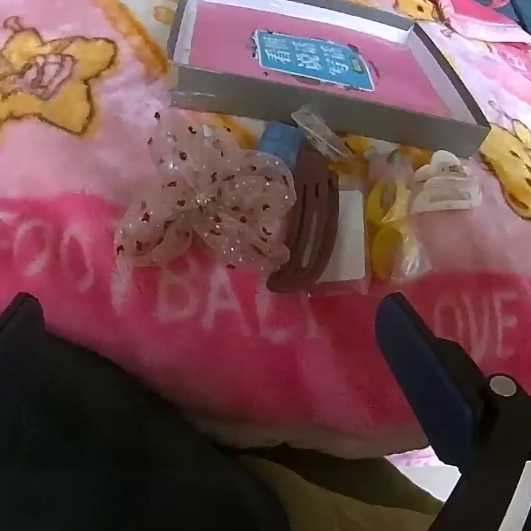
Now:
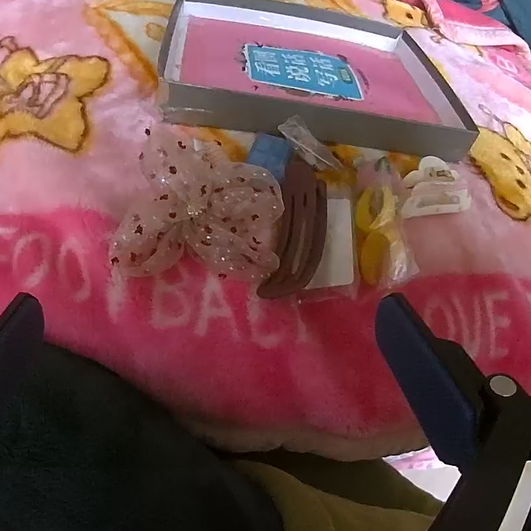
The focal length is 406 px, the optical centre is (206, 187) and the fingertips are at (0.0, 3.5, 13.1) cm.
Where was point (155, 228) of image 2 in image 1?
[162, 216]
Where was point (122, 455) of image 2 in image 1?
[128, 453]
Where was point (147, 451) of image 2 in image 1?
[153, 450]
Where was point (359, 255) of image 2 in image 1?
[370, 249]
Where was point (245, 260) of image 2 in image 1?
[255, 252]
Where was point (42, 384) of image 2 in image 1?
[44, 382]
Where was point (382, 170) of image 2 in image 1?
[395, 163]
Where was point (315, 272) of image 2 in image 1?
[326, 265]
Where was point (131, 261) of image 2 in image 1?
[137, 250]
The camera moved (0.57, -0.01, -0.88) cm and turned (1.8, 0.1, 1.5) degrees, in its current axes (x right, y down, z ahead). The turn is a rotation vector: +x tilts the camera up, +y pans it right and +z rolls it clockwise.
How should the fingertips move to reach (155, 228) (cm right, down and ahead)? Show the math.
Match in image 1: (162, 216)
Lens distortion: small
Corrected for the turn = (162, 216) rotated by (-1.8, -0.1, -1.5) degrees = (162, 230)
Parallax in x = 162 − 155 = 7 px, too small to triangulate
Depth by eye ≈ 22.1 cm
Right of the camera = (x − centre x) × depth / focal length = (155 − 206) × 22.1 / 406 = -2.8 cm
Down from the camera = (y − centre y) × depth / focal length = (228 − 187) × 22.1 / 406 = 2.2 cm
From the fingertips = (right, down, depth) − fingertips = (-2.8, 2.2, 22.1) − (0.0, 3.5, 13.1) = (-2.8, -1.3, 9.0) cm
Would the fingertips close on that exact spot? no
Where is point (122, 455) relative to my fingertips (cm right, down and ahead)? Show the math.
Match in image 1: (128, 453)
Lens distortion: too large to triangulate
Depth by eye ≈ 14.6 cm
Right of the camera ≈ -3.6 cm
Down from the camera ≈ 11.6 cm
From the fingertips = (right, down, depth) − fingertips = (-3.6, 11.6, 14.6) − (0.0, 3.5, 13.1) = (-3.6, 8.1, 1.5) cm
Would the fingertips close on that exact spot? no
